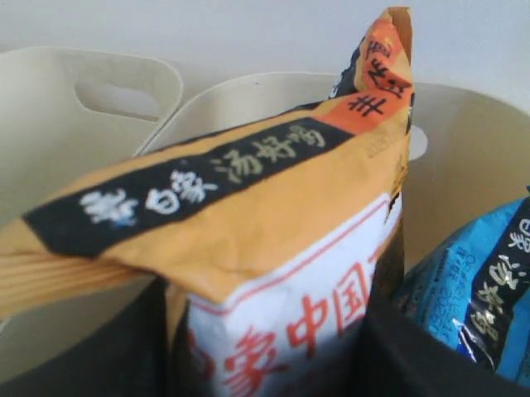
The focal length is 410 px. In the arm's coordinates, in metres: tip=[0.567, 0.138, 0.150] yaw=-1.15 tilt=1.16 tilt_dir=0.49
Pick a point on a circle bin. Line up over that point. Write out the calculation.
Circle bin: at (475, 132)
Spot straight below the gripper: (261, 289)
Offset right in the picture ≈ 0.102 m
Offset up in the picture ≈ 0.098 m
Picture right, in the arm's axes = (cos(yaw), sin(yaw)) = (cos(-1.15), sin(-1.15)) = (0.408, -0.913)
Picture up, in the arm's axes = (-sin(yaw), cos(yaw)) = (0.913, 0.408)
Move = offset right × picture right + offset up × picture up = 0.102 × (0.408, -0.913) + 0.098 × (0.913, 0.408) = (0.131, -0.053) m
Target = tip + move = (0.567, 0.138) + (0.131, -0.053) = (0.698, 0.085) m
Distance to move = √(0.131² + (-0.053)²) = 0.141 m
Lined up before the move (within 0.02 m)? 0.141 ≥ 0.02, so no
